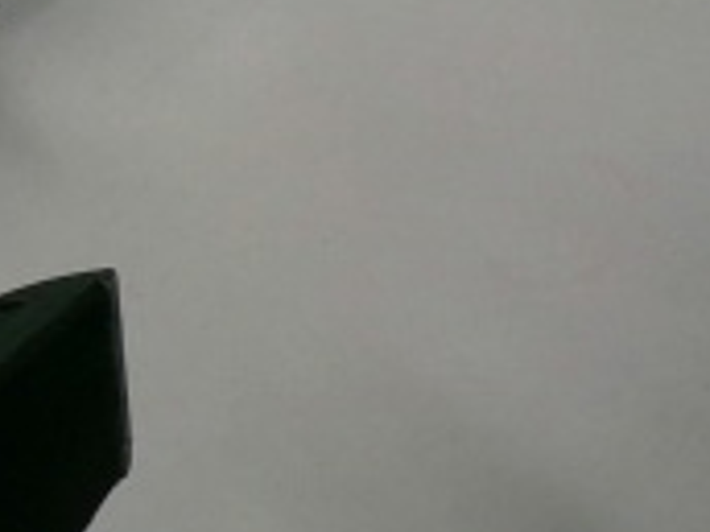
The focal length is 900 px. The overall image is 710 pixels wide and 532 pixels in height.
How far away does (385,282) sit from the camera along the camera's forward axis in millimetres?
221

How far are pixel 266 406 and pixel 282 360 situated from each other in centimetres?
1.2

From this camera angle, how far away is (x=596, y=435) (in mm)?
176

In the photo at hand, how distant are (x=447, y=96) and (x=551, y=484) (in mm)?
120

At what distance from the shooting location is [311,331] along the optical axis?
22.1cm

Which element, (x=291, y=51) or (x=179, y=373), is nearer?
(x=179, y=373)

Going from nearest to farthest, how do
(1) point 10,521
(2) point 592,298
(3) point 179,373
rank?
(1) point 10,521 → (2) point 592,298 → (3) point 179,373

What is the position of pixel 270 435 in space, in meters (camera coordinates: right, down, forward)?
(-0.018, 0.038, 0.208)

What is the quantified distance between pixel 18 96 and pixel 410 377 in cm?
20.8

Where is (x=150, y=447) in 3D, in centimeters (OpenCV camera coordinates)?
(-4.7, 4.2, 21.9)

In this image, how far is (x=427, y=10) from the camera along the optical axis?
0.915ft

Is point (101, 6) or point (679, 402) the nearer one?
point (679, 402)

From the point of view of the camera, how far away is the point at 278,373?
0.712ft

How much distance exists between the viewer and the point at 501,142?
23.3cm

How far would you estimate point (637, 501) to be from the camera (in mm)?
166

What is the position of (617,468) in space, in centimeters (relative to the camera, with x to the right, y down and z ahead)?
(5.1, 3.9, 17.1)

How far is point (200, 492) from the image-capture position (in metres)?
0.206

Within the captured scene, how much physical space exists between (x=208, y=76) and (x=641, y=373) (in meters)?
0.182

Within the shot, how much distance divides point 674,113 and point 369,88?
3.62 inches

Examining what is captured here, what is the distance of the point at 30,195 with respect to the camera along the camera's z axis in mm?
297

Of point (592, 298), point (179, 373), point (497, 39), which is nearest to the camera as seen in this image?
point (592, 298)

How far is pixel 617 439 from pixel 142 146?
0.181 metres

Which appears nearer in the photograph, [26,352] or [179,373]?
[26,352]
